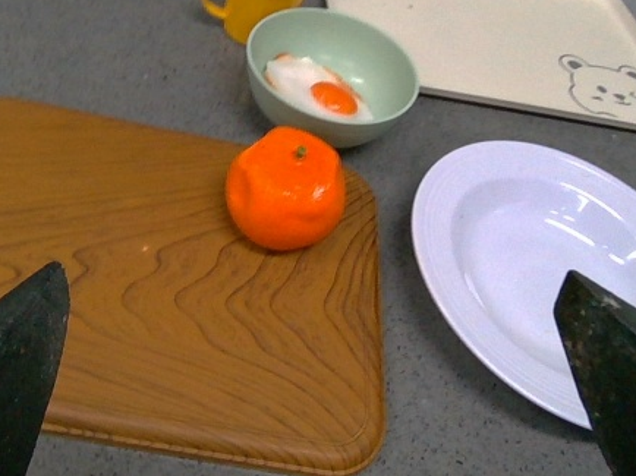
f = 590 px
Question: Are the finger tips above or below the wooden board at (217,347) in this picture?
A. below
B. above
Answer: B. above

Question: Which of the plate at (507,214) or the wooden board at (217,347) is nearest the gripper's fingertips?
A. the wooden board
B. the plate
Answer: A. the wooden board

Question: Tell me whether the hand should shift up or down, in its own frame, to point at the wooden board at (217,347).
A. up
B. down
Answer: B. down

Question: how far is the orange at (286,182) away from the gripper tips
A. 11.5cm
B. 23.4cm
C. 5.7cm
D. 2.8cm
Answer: B. 23.4cm

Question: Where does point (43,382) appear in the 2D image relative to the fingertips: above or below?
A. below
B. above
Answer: A. below

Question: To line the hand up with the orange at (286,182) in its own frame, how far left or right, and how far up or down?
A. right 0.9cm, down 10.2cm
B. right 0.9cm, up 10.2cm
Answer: A. right 0.9cm, down 10.2cm

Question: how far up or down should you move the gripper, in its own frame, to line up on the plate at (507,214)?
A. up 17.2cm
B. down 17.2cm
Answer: B. down 17.2cm

